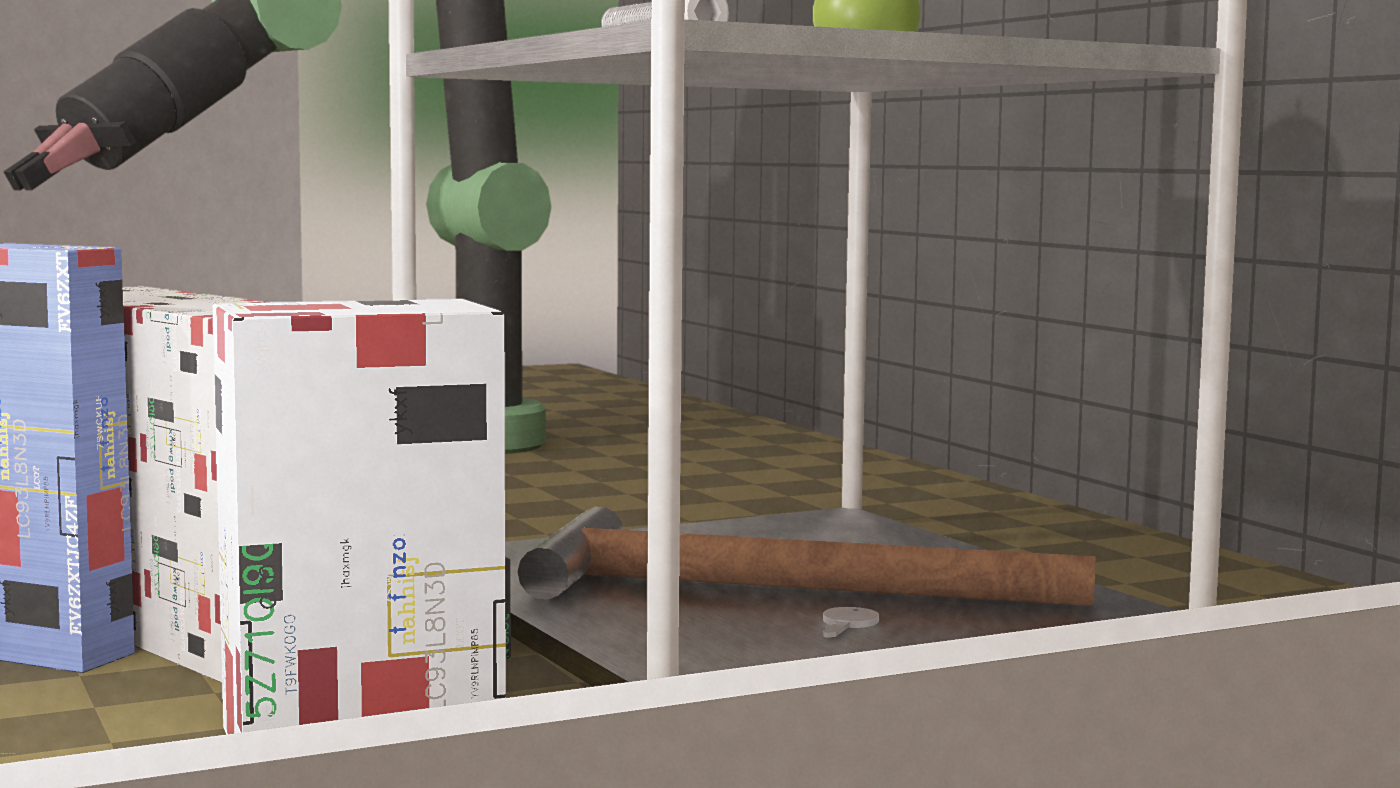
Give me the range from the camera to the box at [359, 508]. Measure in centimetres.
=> Depth: 66.8cm.
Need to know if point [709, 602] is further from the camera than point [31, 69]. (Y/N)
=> N
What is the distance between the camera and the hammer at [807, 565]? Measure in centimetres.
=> Approximately 90.6cm.
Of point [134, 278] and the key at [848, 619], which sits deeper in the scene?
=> That's point [134, 278].
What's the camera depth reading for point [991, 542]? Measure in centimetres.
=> Maybe 109.3cm.
